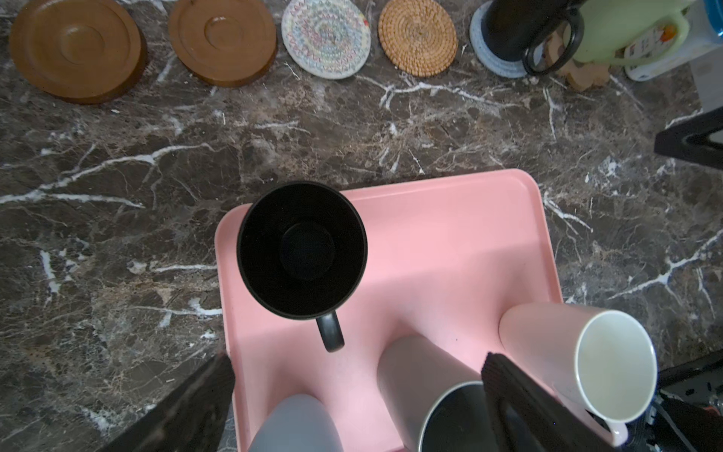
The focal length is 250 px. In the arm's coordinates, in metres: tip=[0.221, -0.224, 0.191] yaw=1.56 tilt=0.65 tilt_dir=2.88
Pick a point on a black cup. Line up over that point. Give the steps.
Black cup: pixel (302, 236)
Where the gripper would land: (332, 323)
Gap right in the image ≈ -0.025 m
Gap up in the image ≈ 0.069 m
Image right, in the arm's axes = (cos(yaw), sin(yaw)) = (cos(1.56), sin(1.56)) = (0.011, 1.000)
Image up, in the arm's axes = (-sin(yaw), cos(yaw)) = (-1.000, 0.011)
Move = gap right * image right + gap up * image up = -0.025 * (0.011, 1.000) + 0.069 * (-1.000, 0.011) = (-0.069, -0.024) m
Target = tip + move = (0.221, -0.224) + (-0.069, -0.024) = (0.152, -0.248) m
Length of the move = sqrt((-0.069)^2 + (-0.024)^2) = 0.073 m
Lined up already (within 0.02 m)? 0.073 >= 0.02, so no
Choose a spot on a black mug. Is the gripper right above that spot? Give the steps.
Black mug: pixel (518, 22)
Where the gripper would land: (332, 323)
Gap right in the image ≈ 0.220 m
Gap up in the image ≈ 0.304 m
Image right, in the arm's axes = (cos(yaw), sin(yaw)) = (cos(1.56), sin(1.56)) = (0.011, 1.000)
Image up, in the arm's axes = (-sin(yaw), cos(yaw)) = (-1.000, 0.011)
Move = gap right * image right + gap up * image up = 0.220 * (0.011, 1.000) + 0.304 * (-1.000, 0.011) = (-0.302, 0.223) m
Target = tip + move = (0.221, -0.224) + (-0.302, 0.223) = (-0.081, -0.001) m
Length of the move = sqrt((-0.302)^2 + 0.223^2) = 0.375 m
Lined up (within 0.02 m)? 0.375 >= 0.02, so no
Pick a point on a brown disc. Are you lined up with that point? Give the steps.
Brown disc: pixel (222, 33)
Where the gripper would land: (332, 323)
Gap right in the image ≈ -0.117 m
Gap up in the image ≈ 0.277 m
Image right, in the arm's axes = (cos(yaw), sin(yaw)) = (cos(1.56), sin(1.56)) = (0.011, 1.000)
Image up, in the arm's axes = (-sin(yaw), cos(yaw)) = (-1.000, 0.011)
Move = gap right * image right + gap up * image up = -0.117 * (0.011, 1.000) + 0.277 * (-1.000, 0.011) = (-0.278, -0.114) m
Target = tip + move = (0.221, -0.224) + (-0.278, -0.114) = (-0.057, -0.338) m
Length of the move = sqrt((-0.278)^2 + (-0.114)^2) = 0.300 m
Lined up (within 0.02 m)? 0.300 >= 0.02, so no
